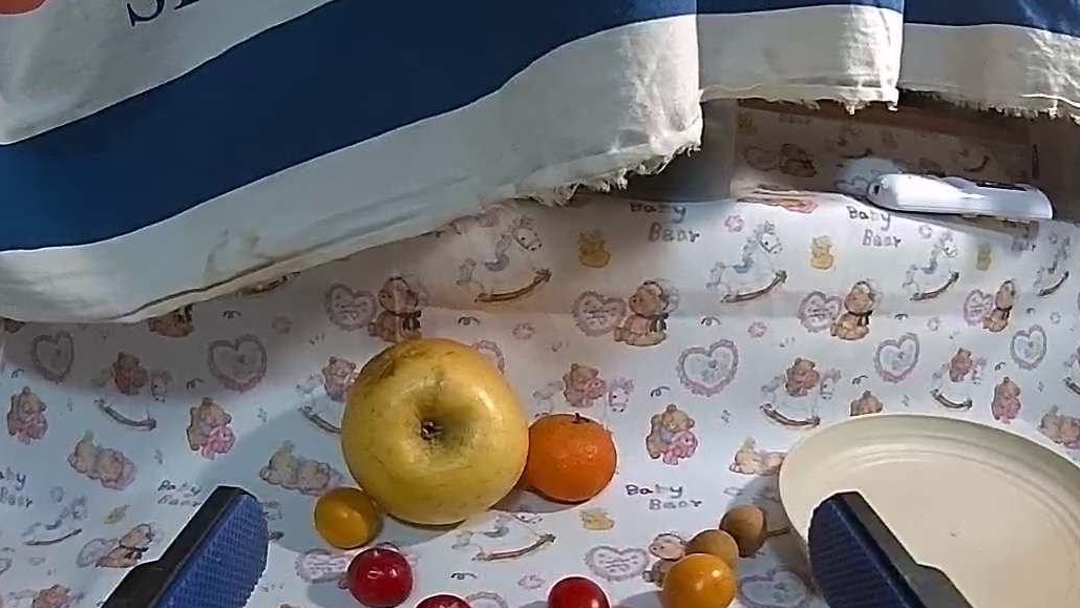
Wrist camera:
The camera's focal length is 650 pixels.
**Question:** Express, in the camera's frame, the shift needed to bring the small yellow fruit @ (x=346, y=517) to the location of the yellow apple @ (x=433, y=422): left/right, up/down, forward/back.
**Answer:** right by 4.0 cm, up by 4.4 cm and forward by 0.6 cm

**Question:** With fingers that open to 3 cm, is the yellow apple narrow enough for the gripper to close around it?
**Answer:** nope

